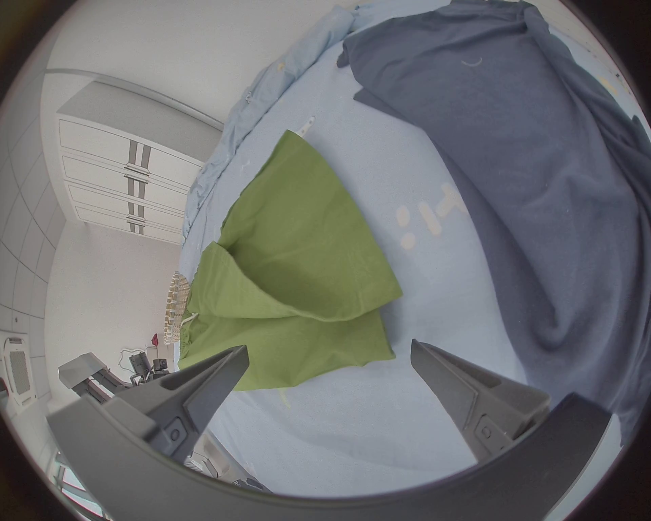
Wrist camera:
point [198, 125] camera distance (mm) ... 1073
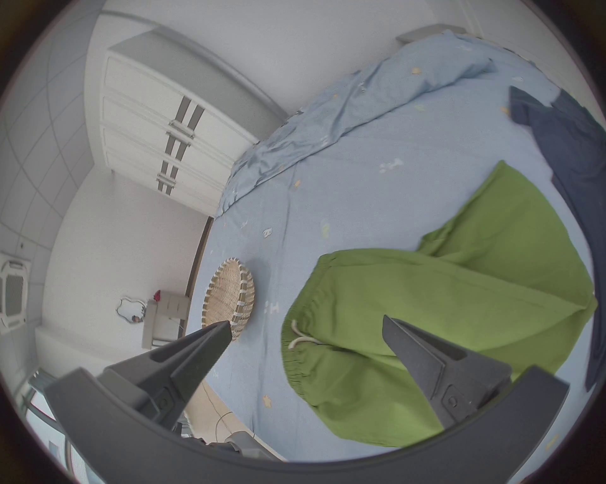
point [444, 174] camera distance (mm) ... 220
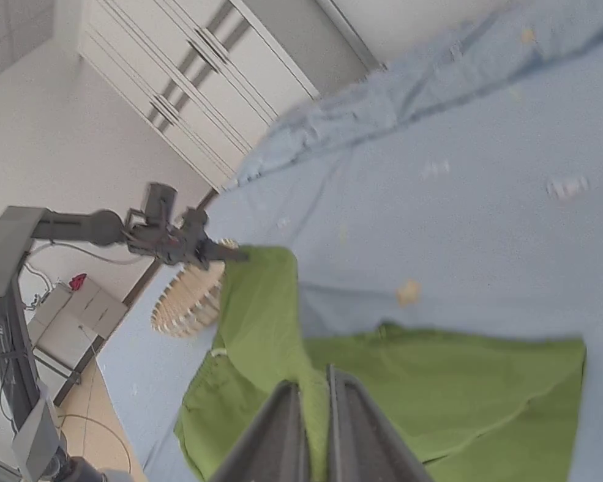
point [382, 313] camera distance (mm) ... 395
